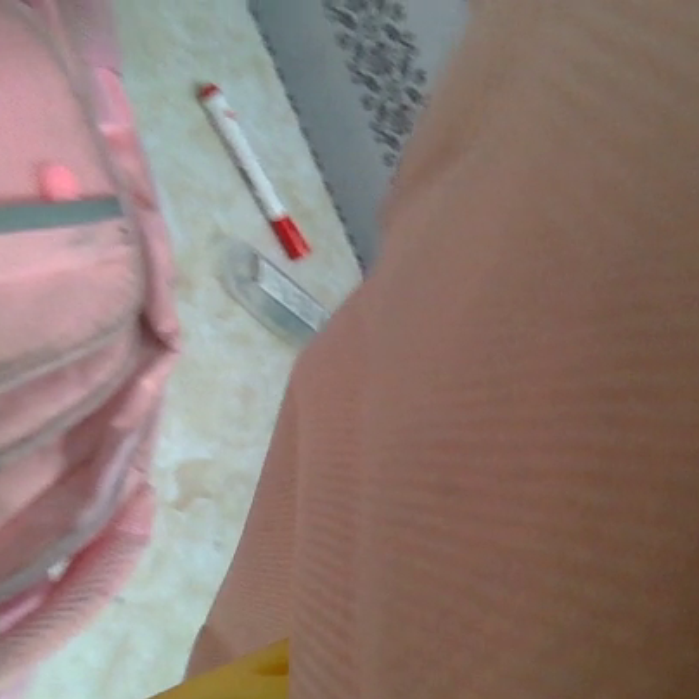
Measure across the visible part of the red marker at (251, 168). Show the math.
Actual size ≈ 14.6 cm
Edge pixels: (205, 85), (301, 257)
Size in pixels = sqrt((301 - 205)^2 + (257 - 85)^2) = 197 px
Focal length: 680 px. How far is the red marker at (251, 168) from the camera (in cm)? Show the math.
Distance = focal length * actual size / size in pixels = 680 * 14.6 / 197 = 50.4 cm
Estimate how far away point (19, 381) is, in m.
0.232
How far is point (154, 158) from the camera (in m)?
0.442
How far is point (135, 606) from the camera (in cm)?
35.4
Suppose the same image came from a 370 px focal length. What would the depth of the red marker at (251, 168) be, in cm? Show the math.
Distance = focal length * actual size / size in pixels = 370 * 14.6 / 197 = 27.4 cm
